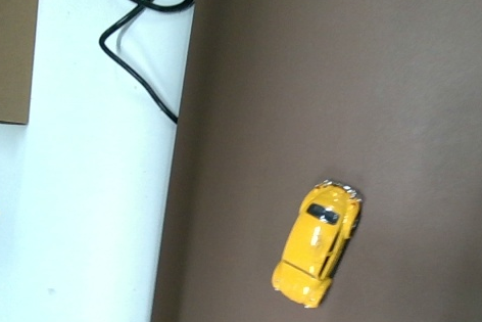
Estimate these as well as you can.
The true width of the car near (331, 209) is 5 centimetres.
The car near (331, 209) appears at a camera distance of 31 centimetres.
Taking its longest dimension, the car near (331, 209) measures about 11 centimetres.
